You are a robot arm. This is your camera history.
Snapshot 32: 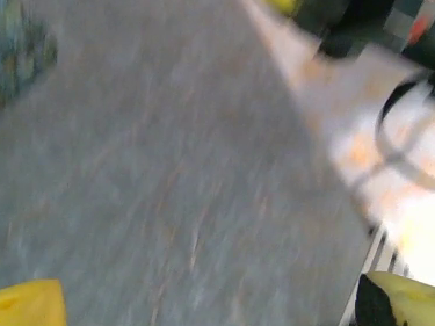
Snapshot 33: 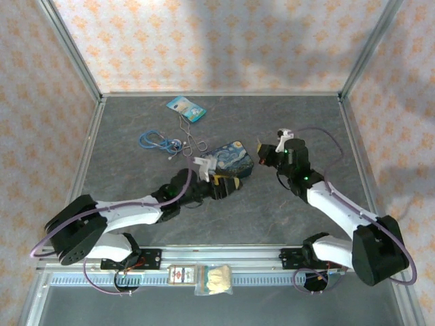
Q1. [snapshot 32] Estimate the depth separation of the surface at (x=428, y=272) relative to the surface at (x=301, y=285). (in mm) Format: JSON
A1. {"estimate_mm": 223}

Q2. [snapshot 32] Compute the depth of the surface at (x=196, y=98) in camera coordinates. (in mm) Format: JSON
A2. {"estimate_mm": 424}

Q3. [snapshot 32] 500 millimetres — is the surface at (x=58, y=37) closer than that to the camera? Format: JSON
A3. {"estimate": true}

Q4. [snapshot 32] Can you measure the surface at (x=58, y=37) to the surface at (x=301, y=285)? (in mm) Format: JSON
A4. {"estimate_mm": 301}

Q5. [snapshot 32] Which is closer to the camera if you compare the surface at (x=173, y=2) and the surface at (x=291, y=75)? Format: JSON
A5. {"estimate": "surface at (x=173, y=2)"}

